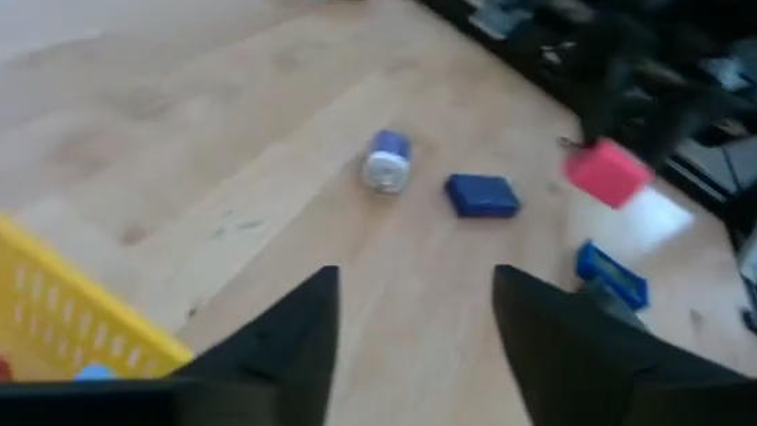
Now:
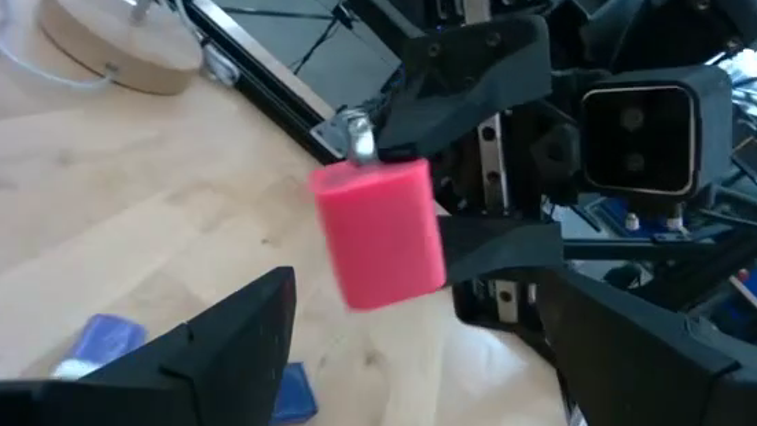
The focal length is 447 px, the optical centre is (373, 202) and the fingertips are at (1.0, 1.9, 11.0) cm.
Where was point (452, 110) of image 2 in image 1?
out of view
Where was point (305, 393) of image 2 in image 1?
[510, 195]
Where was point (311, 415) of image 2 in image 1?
[515, 211]
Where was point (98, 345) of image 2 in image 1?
[388, 144]
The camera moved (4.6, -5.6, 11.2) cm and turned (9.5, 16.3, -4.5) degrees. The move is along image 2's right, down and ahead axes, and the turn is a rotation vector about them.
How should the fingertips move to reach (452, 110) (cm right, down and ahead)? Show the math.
In image 1: out of view, so can't triangulate
Depth by eye ≈ 14.3 cm
Right of the camera = (x - centre x) · depth / focal length = (452 - 373) · 14.3 / 447 = 2.5 cm
Down from the camera = (y - centre y) · depth / focal length = (110 - 202) · 14.3 / 447 = -2.9 cm
From the fingertips = (right, down, depth) - fingertips = (2.5, -2.9, 14.3) - (1.0, 1.9, 11.0) = (1.5, -4.8, 3.3) cm
Would closing now pinch that exact spot? no
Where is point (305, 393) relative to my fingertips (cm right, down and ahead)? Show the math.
In image 1: (510, 195)
Lens distortion: small
With the camera's turn undone = (510, 195) rotated by (-9.5, -16.3, 4.5) degrees = (377, 274)
Parallax in y = 274 - 393 = -119 px
Pixels from centre = 274 - 202 = 72 px
Depth = (focal length · move down - pixels from centre · move ahead) / parallax = (447 · (-5.6) - 72 · 11.2) / (-119) = (-2503.2 - 806.4) / (-119) = -3309.6 / (-119) = 27.8 cm
Right of the camera = (x - centre x) · depth / focal length = (305 - 373) · 27.8 / 447 = -4.2 cm
Down from the camera = (y - centre y) · depth / focal length = (393 - 202) · 27.8 / 447 = 11.9 cm
From the fingertips = (right, down, depth) - fingertips = (-4.2, 11.9, 27.8) - (1.0, 1.9, 11.0) = (-5.2, 10.0, 16.8) cm
Would closing now pinch that exact spot? no
